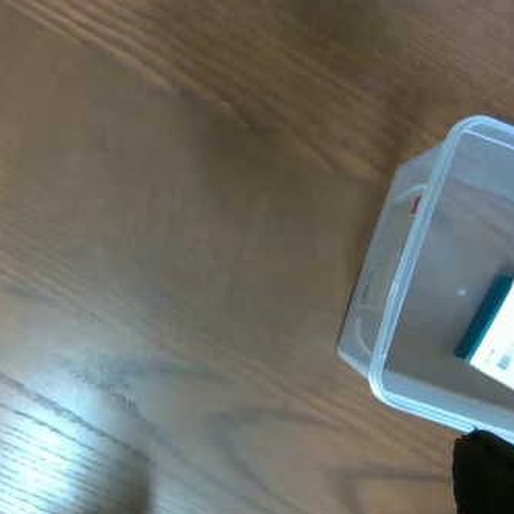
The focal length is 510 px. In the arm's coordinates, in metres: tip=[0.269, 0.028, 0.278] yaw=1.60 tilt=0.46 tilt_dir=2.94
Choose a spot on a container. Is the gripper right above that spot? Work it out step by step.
Container: pixel (507, 206)
Going straight down, the gripper lands at: (166, 322)
Gap right in the picture ≈ 0.274 m
Gap up in the picture ≈ 0.095 m
Picture right, in the arm's axes = (cos(yaw), sin(yaw)) = (cos(1.60), sin(1.60)) = (-0.029, 1.000)
Picture up, in the arm's axes = (-sin(yaw), cos(yaw)) = (-1.000, -0.029)
Move = gap right × picture right + gap up × picture up = 0.274 × (-0.029, 1.000) + 0.095 × (-1.000, -0.029) = (-0.103, 0.271) m
Goal = tip + move = (0.269, 0.028) + (-0.103, 0.271) = (0.166, 0.299) m
Length of the move = √((-0.103)² + 0.271²) = 0.290 m
Lined up (within 0.02 m)? 0.290 ≥ 0.02, so no
